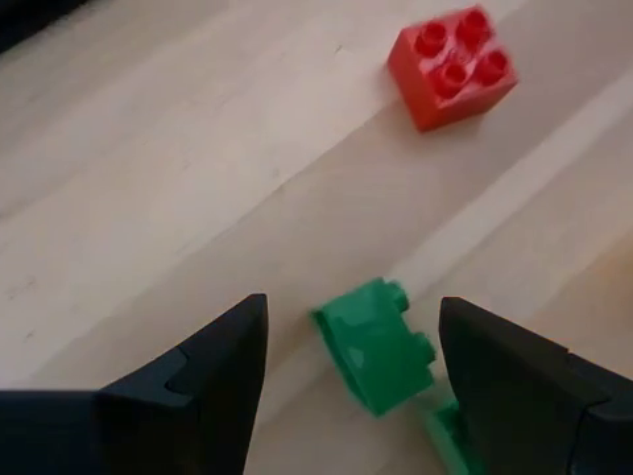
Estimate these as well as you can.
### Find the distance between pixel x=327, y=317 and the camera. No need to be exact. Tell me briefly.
Depth: 11 centimeters.

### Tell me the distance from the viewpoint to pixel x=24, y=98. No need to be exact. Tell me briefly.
The camera is 15 centimeters from pixel x=24, y=98.

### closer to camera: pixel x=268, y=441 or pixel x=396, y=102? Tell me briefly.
Pixel x=268, y=441.

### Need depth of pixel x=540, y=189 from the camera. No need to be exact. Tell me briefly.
Close to 16 centimeters.

